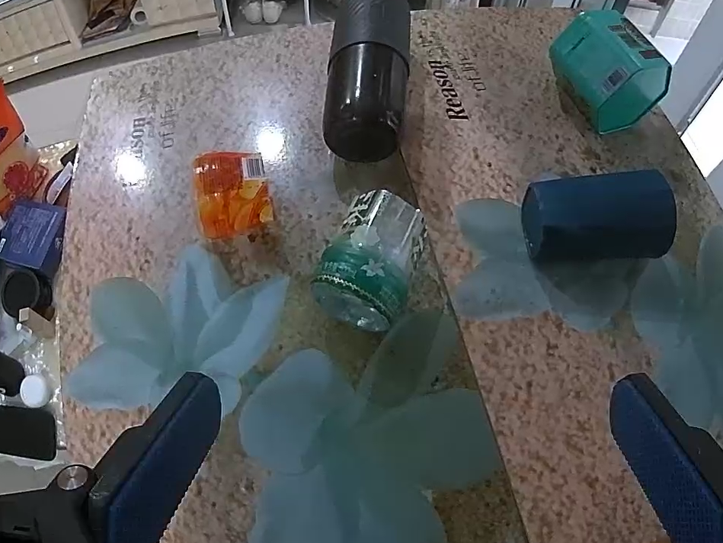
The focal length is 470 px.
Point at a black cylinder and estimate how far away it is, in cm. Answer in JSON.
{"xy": [370, 48], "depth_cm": 37.8}
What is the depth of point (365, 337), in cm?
33.7
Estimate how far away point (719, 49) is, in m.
0.701
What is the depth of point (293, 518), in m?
0.270
